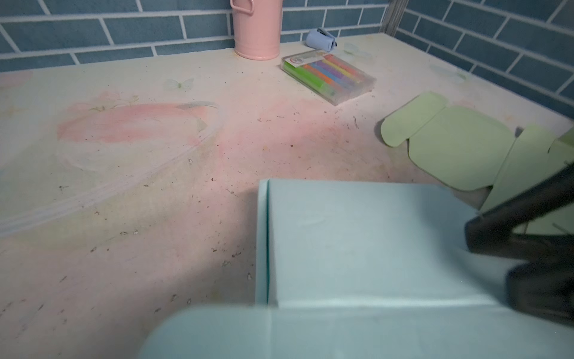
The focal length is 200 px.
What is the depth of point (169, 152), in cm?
22.9
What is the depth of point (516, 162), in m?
0.267
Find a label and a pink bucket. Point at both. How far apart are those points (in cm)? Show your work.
Label: at (297, 60), depth ≈ 36.3 cm
Pink bucket: at (258, 15), depth ≈ 34.8 cm
Offset in the image plane ≈ 9.4 cm
Depth offset = 36.3 − 34.8 = 1.5 cm
Straight-line distance = √(offset in the image plane² + depth offset²) = √(9.4² + 1.5²) = 9.5 cm
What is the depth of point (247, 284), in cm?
15.1
